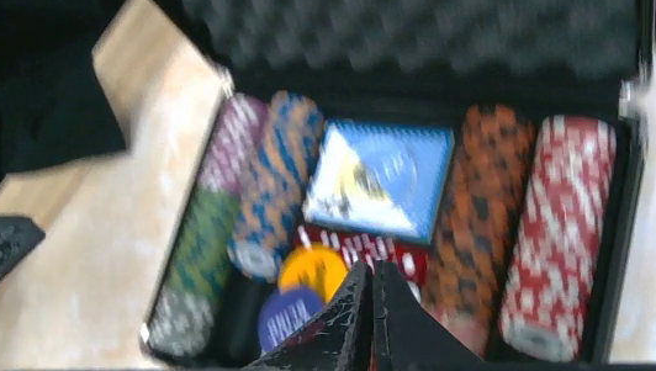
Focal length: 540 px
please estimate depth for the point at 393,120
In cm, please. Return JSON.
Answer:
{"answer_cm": 33.1}
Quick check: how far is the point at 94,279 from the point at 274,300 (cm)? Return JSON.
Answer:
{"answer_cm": 23.2}
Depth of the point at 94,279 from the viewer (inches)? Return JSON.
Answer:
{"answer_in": 19.3}
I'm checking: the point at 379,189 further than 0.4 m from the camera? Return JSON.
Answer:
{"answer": false}
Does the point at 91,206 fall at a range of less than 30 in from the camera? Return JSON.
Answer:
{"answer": true}
